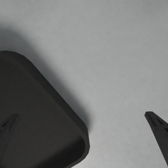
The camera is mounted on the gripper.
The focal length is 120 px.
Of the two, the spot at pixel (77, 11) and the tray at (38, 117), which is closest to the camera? spot at pixel (77, 11)
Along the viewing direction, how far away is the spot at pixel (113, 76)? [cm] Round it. 18
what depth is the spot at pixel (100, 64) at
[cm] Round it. 18
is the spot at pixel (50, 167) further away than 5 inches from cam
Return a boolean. True
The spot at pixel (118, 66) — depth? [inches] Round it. 7
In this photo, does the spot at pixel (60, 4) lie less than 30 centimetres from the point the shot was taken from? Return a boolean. True
